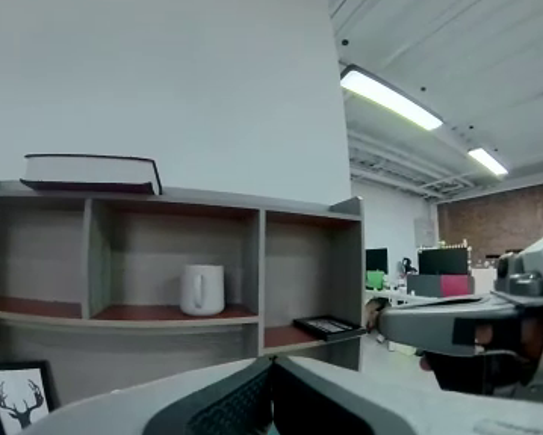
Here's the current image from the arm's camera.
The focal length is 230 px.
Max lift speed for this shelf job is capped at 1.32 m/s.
(1) What is the depth value of point [445, 160]?
Solution: About 332.5 cm
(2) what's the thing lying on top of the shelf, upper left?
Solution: a thick book
(3) Next: point [316, 207] or the cup near [200, 289], which is closer to the camera?
Solution: The cup near [200, 289]
(4) please estimate depth for point [353, 52]
Solution: About 174.0 cm
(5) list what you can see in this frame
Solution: A grey shelf unit with a mug, a thick book, a black tray-like item and a framed picture, plus ceiling lights, monitors and a robot or gripper device at right.
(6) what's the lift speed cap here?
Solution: 1.32 m/s
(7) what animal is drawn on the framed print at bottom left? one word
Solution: deer
(8) Roughly how far is point [185, 271] from the cup near [200, 289] in the actual scene?
Solution: About 4.7 cm
